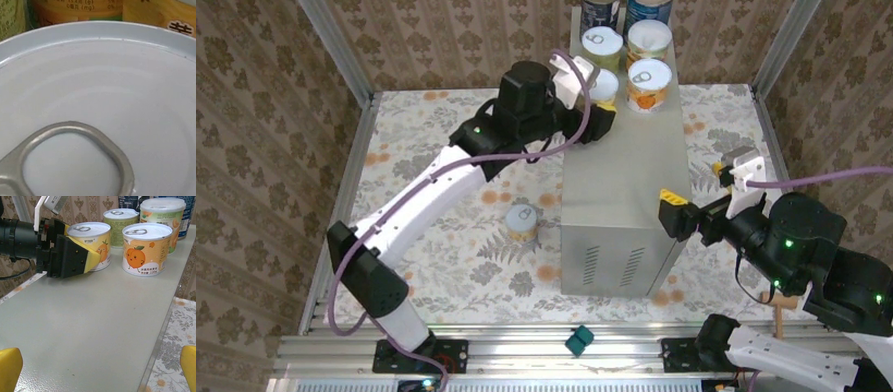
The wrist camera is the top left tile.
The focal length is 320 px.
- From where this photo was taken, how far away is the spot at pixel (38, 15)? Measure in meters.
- About 0.168 meters from the camera.
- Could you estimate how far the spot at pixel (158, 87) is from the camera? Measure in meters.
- 0.068 meters from the camera.
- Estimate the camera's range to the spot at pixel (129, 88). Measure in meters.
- About 0.068 meters.
